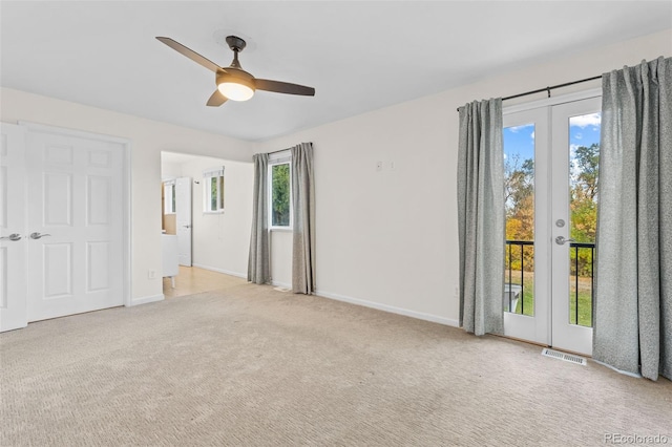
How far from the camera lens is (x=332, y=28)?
2.23m

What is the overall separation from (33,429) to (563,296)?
3682mm

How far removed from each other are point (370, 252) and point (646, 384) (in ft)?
8.61

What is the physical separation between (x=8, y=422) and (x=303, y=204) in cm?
350

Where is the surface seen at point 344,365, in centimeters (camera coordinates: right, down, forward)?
(7, 108, 242)

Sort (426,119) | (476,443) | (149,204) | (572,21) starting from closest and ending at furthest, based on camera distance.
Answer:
(476,443) < (572,21) < (426,119) < (149,204)

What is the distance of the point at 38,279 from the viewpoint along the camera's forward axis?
11.4 ft

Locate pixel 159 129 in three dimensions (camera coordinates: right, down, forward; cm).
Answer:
(-241, -128, 435)

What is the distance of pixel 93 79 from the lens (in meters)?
3.01

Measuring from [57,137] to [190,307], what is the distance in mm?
2445

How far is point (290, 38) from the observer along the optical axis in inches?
91.8

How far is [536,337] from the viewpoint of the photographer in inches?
111

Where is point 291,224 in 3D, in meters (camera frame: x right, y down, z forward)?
(-0.72, 0.01, 5.16)

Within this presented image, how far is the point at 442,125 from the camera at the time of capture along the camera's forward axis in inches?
133

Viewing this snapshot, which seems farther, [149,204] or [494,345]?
[149,204]

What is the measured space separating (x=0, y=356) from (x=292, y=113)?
359cm

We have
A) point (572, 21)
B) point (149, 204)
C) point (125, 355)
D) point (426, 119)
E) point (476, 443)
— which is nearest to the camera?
point (476, 443)

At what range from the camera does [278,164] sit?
5301 mm

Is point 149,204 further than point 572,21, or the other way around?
point 149,204

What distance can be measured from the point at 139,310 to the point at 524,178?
4475 millimetres

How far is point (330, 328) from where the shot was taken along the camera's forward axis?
127 inches

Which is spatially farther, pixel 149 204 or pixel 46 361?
pixel 149 204

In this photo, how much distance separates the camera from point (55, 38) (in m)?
2.34
